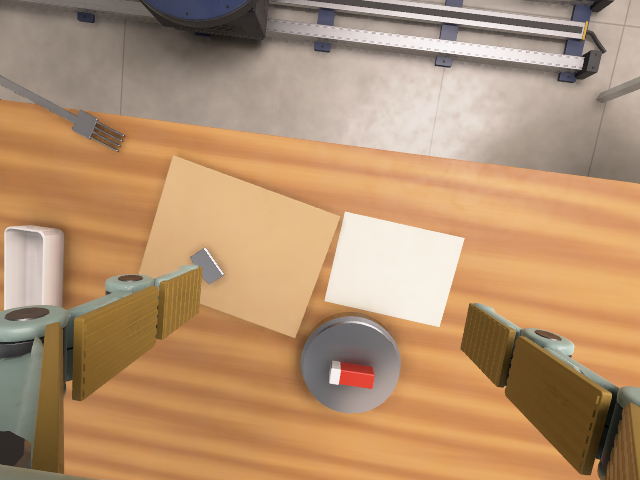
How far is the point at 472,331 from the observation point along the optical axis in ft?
0.594

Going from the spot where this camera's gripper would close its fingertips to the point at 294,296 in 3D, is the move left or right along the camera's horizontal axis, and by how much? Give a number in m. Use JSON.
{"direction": "left", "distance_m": 0.046}

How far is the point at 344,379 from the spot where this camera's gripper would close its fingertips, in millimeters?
255

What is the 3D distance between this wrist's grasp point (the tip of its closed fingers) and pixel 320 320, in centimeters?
26.9

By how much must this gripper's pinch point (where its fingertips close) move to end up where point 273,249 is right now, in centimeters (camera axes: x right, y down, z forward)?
(-7.7, -3.1, 23.8)

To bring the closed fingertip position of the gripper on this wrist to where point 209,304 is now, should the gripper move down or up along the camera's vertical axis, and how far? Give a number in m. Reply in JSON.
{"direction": "down", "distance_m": 0.054}

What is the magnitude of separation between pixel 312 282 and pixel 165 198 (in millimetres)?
250

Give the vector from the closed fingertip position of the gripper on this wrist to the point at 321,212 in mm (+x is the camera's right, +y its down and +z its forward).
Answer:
(-5, -85, 229)

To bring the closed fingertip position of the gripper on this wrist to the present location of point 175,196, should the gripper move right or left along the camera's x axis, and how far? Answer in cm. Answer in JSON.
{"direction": "left", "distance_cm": 22.0}

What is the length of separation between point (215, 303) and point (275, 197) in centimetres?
18.6

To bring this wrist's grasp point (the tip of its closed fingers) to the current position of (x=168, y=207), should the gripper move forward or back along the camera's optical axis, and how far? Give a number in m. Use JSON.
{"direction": "forward", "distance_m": 0.237}

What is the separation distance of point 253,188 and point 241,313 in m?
0.190

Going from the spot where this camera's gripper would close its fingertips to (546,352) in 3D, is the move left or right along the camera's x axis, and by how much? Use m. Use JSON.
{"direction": "right", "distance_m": 0.091}

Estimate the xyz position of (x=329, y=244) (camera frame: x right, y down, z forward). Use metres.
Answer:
(0.014, 0.007, 0.429)

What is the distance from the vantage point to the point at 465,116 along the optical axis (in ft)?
3.572

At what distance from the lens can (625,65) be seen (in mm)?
1049

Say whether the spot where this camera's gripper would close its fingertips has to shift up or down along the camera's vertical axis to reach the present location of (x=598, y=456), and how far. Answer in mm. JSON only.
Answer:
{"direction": "down", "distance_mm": 36}

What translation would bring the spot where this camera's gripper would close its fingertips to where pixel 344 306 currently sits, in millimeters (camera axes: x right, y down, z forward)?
(30, 57, 253)

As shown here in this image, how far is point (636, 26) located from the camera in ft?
3.390

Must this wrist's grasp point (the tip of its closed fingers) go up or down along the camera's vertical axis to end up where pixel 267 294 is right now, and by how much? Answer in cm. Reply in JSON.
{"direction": "down", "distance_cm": 3.7}
